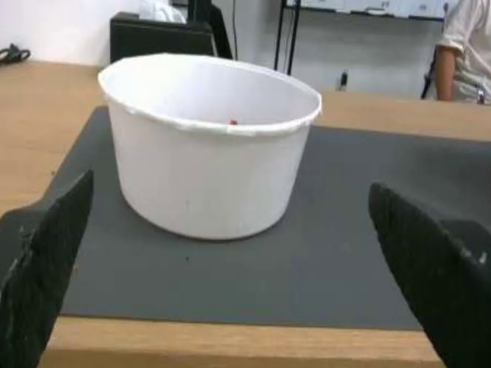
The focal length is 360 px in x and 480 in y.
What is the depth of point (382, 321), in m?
0.300
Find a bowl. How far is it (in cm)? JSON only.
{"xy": [210, 148], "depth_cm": 29.8}
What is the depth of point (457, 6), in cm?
188.0
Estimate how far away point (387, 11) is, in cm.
276.4
